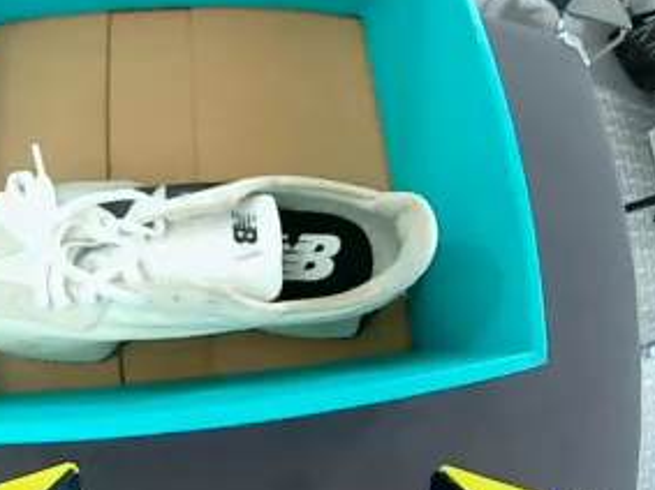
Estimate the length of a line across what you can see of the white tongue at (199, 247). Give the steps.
True span ≈ 6.5 cm
Endpoints: (144, 247), (281, 247)
Span in pixels = 281 − 144 = 137 px
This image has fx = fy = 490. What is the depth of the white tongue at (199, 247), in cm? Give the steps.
Depth = focal length × true span / span in pixels = 490 × 6.5 / 137 = 23.2 cm
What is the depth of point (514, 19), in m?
1.39
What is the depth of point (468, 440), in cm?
36.0
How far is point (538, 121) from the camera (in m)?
0.41
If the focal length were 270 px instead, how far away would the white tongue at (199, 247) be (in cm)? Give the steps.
Depth = focal length × true span / span in pixels = 270 × 6.5 / 137 = 12.8 cm
